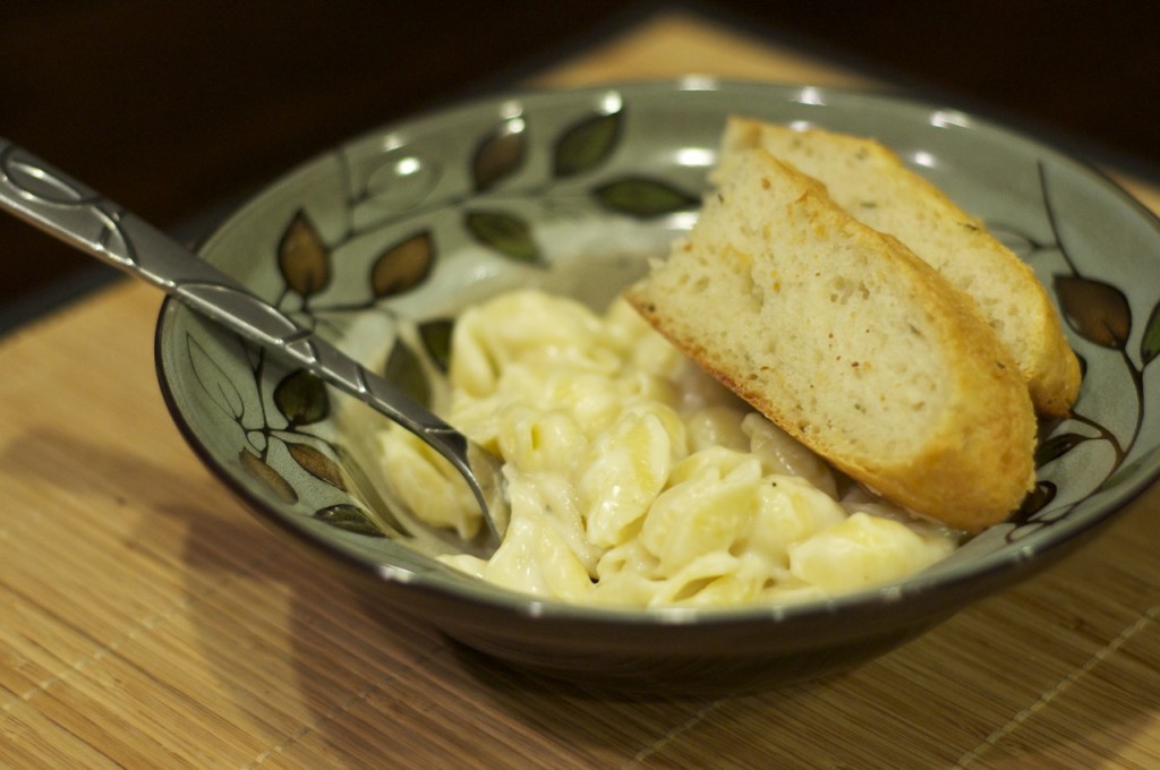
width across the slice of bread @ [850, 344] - 0.045 meters
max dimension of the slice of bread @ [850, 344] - 0.088 meters
